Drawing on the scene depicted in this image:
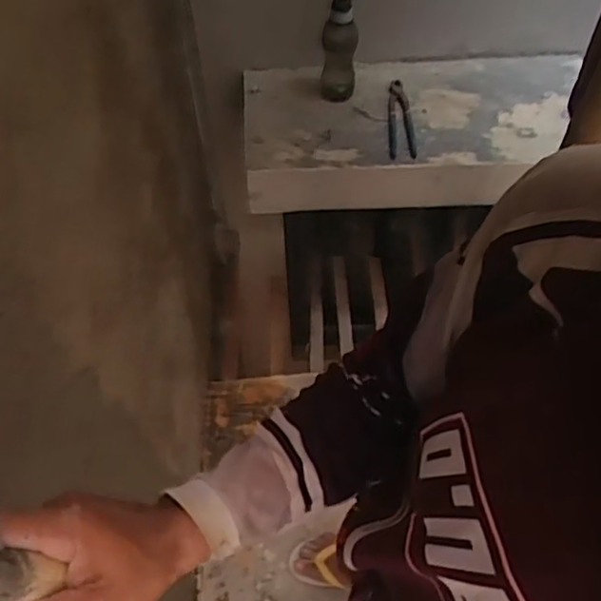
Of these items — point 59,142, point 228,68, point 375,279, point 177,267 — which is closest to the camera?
point 59,142

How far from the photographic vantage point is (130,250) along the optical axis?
0.879m

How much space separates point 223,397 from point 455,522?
4.288 feet

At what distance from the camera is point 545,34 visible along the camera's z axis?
4.508ft

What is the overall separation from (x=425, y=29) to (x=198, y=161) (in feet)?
2.253

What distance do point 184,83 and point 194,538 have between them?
1.257 meters

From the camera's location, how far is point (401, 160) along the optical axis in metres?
1.268

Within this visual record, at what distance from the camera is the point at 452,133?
1280mm

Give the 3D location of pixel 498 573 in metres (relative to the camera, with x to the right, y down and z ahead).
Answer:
(0.082, 0.113, 0.260)

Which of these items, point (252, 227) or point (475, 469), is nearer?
point (475, 469)

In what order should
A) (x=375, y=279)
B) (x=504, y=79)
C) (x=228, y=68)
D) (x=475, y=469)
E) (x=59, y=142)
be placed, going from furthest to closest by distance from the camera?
(x=375, y=279), (x=228, y=68), (x=504, y=79), (x=59, y=142), (x=475, y=469)

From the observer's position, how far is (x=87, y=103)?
723 mm

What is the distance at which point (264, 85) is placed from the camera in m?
1.362

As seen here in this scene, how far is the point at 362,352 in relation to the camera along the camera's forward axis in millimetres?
490

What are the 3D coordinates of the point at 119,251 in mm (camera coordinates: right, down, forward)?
(-236, -64, 821)

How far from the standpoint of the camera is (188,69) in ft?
4.694

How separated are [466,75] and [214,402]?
959 mm

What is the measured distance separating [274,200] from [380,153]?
0.786 ft

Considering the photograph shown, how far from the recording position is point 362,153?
1.272 m

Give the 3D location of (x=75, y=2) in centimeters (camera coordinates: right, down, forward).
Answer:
(-36.8, -48.8, 103.0)

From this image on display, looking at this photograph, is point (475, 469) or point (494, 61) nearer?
point (475, 469)

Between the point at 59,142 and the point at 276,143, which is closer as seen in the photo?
the point at 59,142

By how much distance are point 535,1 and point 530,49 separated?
0.129m
